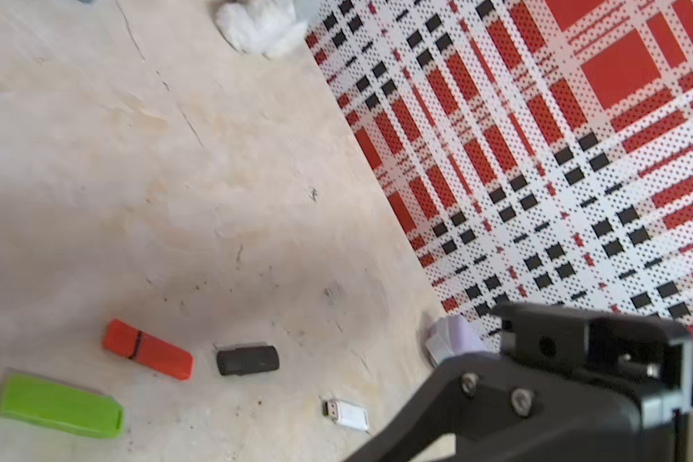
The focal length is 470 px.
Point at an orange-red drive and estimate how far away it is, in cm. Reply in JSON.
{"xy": [130, 342], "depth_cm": 28.1}
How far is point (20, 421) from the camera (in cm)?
22.8
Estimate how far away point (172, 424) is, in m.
0.290
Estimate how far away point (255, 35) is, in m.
0.532
